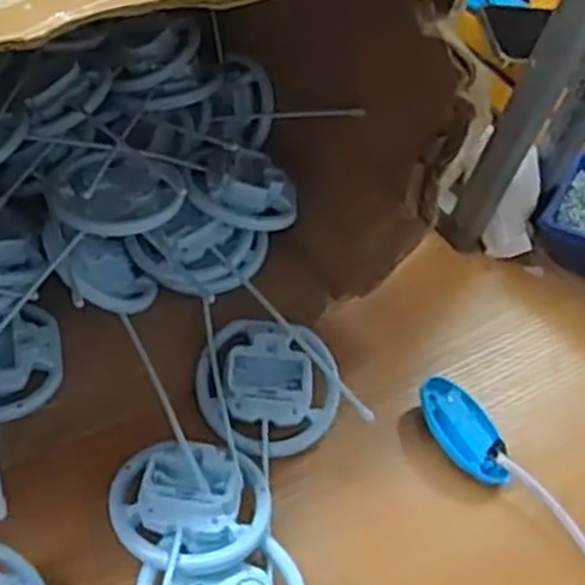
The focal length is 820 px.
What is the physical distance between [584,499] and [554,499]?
39 mm

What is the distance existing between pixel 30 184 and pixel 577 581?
48.2 cm

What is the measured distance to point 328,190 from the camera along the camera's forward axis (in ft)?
2.236

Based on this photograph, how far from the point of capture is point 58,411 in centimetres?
60.5

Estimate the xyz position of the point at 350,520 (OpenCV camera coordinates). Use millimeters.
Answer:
(36, 155, 612)

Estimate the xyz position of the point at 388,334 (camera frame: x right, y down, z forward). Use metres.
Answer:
(0.075, 0.031, 0.699)

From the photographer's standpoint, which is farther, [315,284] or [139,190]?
[315,284]

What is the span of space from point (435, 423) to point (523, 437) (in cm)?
8.1

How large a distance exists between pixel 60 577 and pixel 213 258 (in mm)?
249

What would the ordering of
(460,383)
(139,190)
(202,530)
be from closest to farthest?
(202,530) → (139,190) → (460,383)

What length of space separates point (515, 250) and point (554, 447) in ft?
0.552

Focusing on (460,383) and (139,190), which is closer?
(139,190)

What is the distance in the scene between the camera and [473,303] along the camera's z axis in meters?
0.734

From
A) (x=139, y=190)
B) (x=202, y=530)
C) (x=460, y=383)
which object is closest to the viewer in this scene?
(x=202, y=530)

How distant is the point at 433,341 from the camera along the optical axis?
2.316 ft

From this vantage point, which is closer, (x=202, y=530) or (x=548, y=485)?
(x=202, y=530)

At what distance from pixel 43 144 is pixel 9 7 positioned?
363 millimetres

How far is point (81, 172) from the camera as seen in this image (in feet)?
2.058

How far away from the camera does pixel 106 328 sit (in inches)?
24.39

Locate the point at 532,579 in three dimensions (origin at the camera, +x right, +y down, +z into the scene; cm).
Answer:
(15.4, 18.5, 61.2)

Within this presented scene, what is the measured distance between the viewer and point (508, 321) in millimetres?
726

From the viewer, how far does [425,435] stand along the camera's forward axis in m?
0.654

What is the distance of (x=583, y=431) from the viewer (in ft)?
2.262
